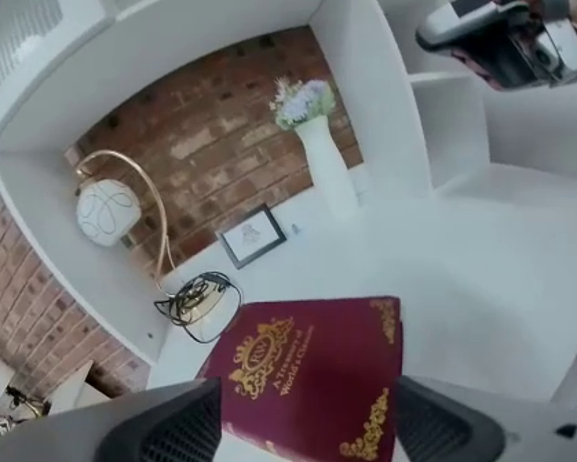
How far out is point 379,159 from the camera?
0.528m

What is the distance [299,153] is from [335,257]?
14.41 inches

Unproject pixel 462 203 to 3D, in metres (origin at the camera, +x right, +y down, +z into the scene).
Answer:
(0.362, -0.076, 0.360)

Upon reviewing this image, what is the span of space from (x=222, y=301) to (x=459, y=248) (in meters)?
0.468

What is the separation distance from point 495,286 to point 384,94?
0.427 metres

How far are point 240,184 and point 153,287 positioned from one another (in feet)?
1.185

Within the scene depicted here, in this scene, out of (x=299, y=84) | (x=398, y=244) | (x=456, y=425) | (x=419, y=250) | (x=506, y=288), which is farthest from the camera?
(x=299, y=84)

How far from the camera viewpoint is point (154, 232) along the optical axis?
1.877ft

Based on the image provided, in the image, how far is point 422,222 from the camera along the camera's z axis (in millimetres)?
371

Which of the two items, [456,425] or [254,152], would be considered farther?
[254,152]

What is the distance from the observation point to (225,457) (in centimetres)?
15.8

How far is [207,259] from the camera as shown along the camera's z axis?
548 millimetres

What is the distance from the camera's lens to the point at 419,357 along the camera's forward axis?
171 mm

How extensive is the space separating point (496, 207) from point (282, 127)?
0.473 meters

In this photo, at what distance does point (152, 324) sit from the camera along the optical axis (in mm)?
399

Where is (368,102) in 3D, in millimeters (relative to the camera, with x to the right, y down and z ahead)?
(180, -316, 458)

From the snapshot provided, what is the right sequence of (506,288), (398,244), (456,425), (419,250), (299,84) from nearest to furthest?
(456,425)
(506,288)
(419,250)
(398,244)
(299,84)

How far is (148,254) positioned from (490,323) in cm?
78.2

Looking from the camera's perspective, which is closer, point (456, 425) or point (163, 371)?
point (456, 425)

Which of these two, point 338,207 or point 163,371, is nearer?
point 163,371

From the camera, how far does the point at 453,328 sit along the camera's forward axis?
0.579 ft

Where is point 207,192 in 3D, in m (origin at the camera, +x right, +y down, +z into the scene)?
(-0.230, -0.113, 0.590)

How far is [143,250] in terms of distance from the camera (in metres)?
0.573
